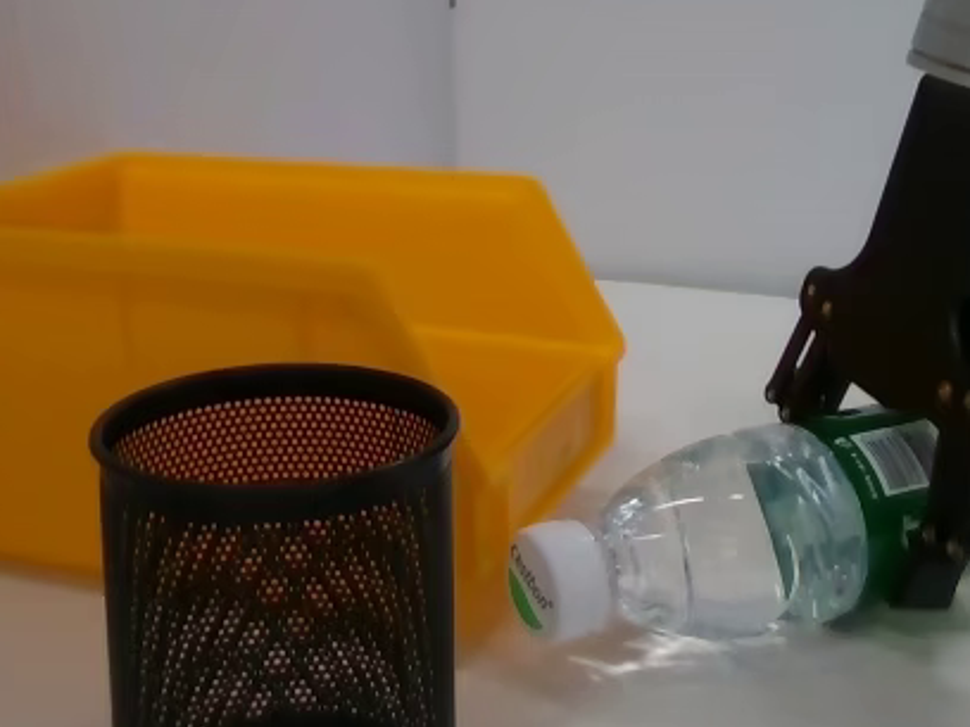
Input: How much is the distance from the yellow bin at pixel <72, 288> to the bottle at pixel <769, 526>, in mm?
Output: about 220 mm
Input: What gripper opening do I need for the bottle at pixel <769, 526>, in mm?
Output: about 56 mm
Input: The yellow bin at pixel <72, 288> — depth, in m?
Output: about 0.446 m
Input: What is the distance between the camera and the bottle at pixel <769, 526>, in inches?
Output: about 16.3 in
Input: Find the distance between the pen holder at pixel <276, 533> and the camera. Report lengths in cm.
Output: about 29.3 cm
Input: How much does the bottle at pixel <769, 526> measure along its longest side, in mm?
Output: about 126 mm
